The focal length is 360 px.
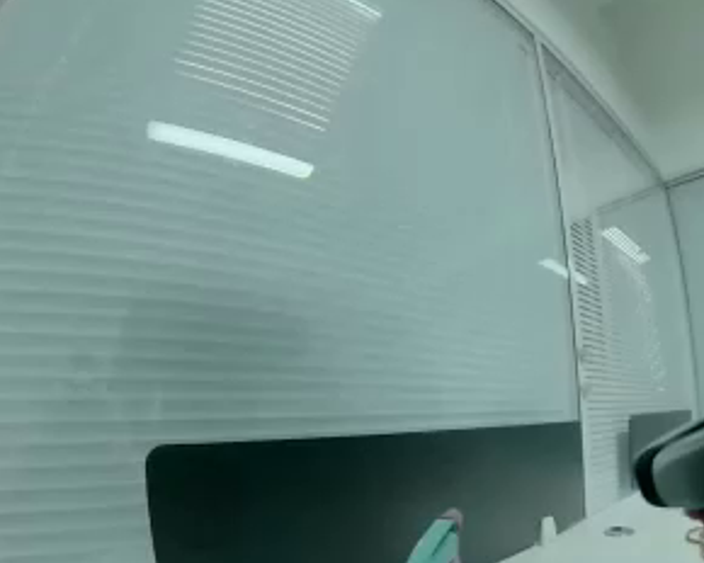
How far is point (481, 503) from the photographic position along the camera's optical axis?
1.610 feet

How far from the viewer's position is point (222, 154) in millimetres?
568

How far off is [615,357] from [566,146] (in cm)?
69.7

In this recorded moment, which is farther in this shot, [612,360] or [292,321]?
[612,360]

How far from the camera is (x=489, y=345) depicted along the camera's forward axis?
0.672m

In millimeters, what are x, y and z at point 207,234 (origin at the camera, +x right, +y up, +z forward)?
(-190, 66, 523)

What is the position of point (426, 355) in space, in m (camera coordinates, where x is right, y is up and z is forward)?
(0.120, -0.121, 0.604)

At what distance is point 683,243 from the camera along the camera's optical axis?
138.7cm

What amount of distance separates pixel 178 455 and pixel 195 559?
0.111m

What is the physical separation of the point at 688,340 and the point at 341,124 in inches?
65.98

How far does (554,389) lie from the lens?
0.725 meters

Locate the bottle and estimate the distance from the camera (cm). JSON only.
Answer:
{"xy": [440, 554], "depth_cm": 17.8}

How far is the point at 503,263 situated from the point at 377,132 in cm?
36.6

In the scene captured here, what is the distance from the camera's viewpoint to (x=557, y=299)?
0.824 meters

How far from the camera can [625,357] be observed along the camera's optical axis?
87.8cm

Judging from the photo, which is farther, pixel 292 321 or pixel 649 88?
pixel 649 88

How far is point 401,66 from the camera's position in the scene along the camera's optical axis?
0.810 meters

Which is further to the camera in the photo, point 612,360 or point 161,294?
point 612,360
